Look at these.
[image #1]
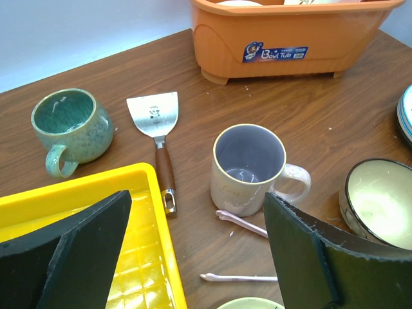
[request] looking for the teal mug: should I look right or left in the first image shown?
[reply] left
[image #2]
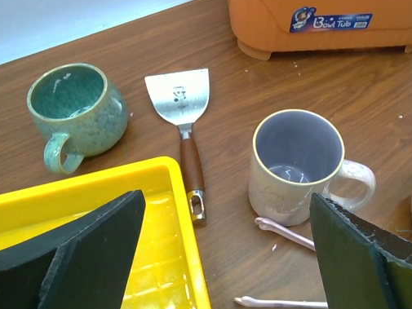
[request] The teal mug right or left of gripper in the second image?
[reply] left
